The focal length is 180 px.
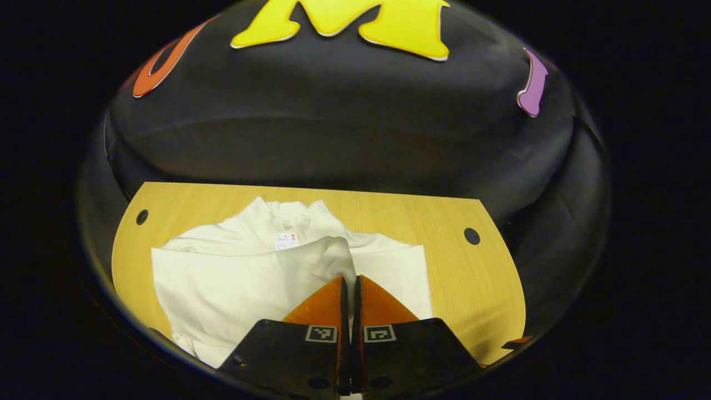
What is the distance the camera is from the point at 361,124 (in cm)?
29.3

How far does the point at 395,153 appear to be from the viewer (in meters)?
0.33

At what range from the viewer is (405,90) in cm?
23.3

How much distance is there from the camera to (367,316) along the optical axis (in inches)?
3.35

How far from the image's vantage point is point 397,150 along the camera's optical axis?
0.32 meters

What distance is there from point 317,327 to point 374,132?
0.33m

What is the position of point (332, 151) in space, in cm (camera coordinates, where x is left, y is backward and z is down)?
(4.3, -33.8, -11.8)

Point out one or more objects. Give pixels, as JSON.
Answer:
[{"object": "cream sweatshirt", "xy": [233, 278]}, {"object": "table", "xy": [461, 278]}]

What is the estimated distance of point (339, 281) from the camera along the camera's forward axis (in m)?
0.13

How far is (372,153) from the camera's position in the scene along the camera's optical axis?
1.090 feet

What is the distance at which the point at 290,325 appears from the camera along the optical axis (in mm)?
66

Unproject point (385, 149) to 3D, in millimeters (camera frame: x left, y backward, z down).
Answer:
(-61, -324, -118)

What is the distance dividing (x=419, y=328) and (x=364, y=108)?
13.09 inches
